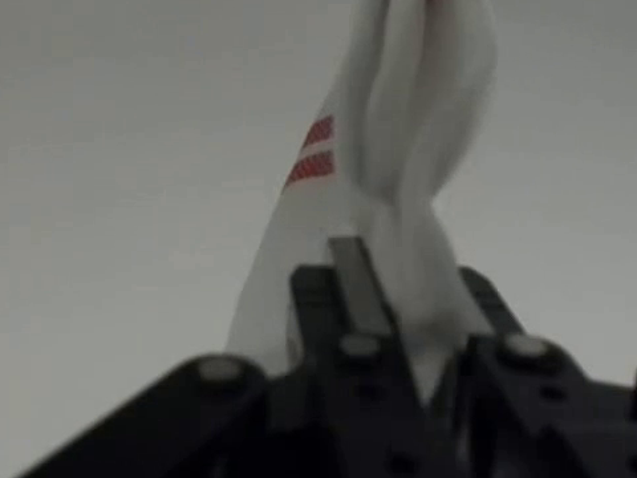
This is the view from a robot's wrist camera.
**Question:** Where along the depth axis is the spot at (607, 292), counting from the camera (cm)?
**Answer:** Close to 88.8 centimetres.

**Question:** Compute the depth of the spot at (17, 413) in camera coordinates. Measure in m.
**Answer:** The spot at (17, 413) sits about 0.758 metres away.

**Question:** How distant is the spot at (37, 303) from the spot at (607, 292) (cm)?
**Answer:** It's about 49.2 centimetres.

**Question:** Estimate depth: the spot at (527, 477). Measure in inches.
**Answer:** I'd estimate 4.6 inches.

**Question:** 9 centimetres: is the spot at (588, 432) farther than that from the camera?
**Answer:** yep

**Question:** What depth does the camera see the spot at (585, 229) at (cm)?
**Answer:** About 91.1 centimetres.

